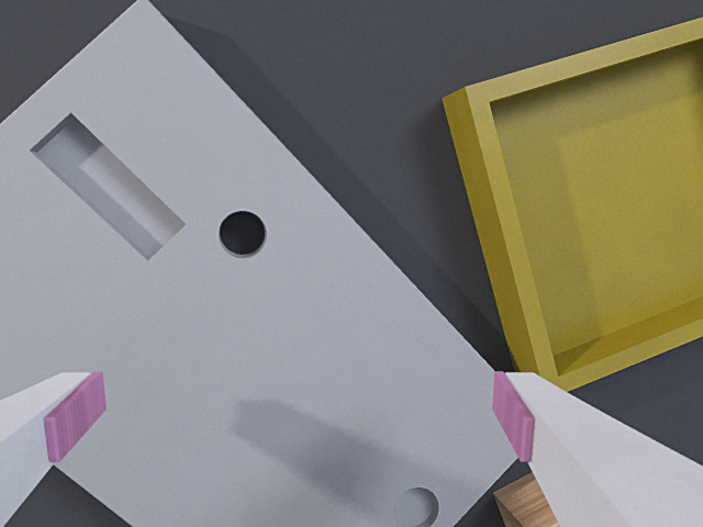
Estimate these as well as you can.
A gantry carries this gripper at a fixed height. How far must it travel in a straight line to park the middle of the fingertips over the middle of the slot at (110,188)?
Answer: 6.3 centimeters
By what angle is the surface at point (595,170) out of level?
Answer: 0°
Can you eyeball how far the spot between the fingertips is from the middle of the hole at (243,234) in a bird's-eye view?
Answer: 3.5 centimeters
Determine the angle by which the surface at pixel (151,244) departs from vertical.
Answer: 90°
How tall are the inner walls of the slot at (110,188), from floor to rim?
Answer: 0.6 centimeters
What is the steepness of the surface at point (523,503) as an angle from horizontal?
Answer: 90°
